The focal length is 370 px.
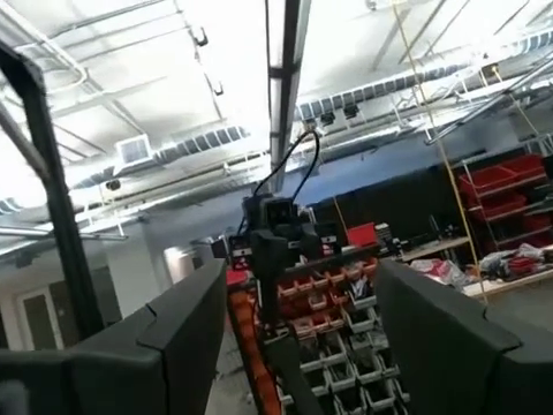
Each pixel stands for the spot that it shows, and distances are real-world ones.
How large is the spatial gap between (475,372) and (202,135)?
4.20 meters

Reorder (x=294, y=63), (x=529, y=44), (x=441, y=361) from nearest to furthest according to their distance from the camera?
(x=441, y=361) < (x=294, y=63) < (x=529, y=44)

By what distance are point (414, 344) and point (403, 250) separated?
15.056ft

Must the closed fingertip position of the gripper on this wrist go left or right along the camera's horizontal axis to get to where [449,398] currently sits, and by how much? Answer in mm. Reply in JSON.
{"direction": "right", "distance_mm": 26}

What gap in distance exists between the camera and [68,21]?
91.04 inches

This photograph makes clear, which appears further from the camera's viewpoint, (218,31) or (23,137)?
(218,31)

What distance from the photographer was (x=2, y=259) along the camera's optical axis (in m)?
5.15

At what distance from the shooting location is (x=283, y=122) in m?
2.96

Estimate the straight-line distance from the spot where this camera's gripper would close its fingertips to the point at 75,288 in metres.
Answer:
0.69

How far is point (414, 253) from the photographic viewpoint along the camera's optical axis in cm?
427.9

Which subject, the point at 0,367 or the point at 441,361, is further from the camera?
the point at 441,361

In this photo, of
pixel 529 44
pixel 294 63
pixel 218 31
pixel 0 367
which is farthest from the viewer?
pixel 529 44

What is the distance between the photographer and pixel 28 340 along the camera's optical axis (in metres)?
4.90

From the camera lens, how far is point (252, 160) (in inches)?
205.16

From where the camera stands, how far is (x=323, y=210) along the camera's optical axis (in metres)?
4.96

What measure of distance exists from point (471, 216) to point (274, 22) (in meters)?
3.87

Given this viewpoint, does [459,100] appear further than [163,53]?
Yes

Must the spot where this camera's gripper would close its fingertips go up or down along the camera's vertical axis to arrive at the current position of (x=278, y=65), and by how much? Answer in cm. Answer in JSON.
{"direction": "up", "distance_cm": 80.7}

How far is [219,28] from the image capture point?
2.80 metres

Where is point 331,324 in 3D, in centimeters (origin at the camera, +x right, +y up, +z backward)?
(32.3, -69.7, -221.9)

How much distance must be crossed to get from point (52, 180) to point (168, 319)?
755mm

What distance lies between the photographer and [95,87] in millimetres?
3055

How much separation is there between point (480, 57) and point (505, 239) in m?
2.11

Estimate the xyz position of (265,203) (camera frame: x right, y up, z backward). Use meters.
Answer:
(-0.019, 0.007, -0.626)

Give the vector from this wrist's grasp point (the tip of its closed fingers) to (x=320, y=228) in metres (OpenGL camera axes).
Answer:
(0.065, -0.016, -0.504)

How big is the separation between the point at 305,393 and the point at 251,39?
113.68 inches

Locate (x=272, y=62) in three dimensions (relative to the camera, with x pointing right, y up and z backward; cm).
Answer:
(-2.5, 79.2, -203.3)
